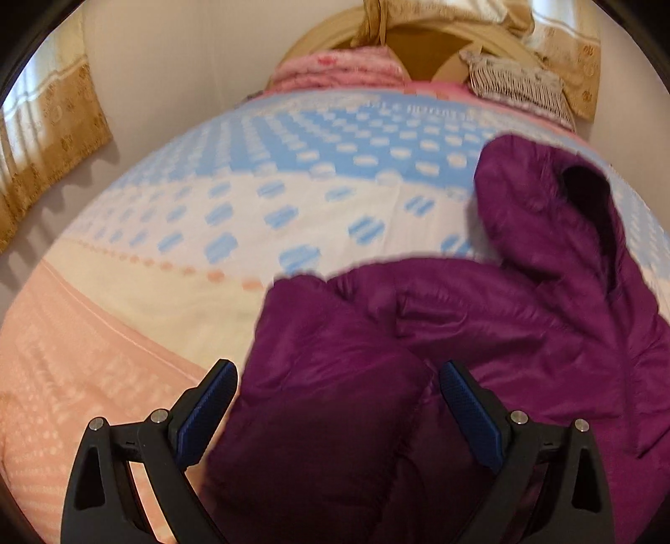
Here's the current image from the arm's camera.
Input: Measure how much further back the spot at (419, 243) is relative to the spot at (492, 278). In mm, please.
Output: 54
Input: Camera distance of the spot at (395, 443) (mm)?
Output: 83
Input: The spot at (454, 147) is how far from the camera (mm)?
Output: 315
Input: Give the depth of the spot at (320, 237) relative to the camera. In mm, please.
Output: 194
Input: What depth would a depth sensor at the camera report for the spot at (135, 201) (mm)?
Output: 310
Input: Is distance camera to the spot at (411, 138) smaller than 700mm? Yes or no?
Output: Yes.
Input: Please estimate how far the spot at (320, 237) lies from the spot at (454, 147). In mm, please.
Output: 282
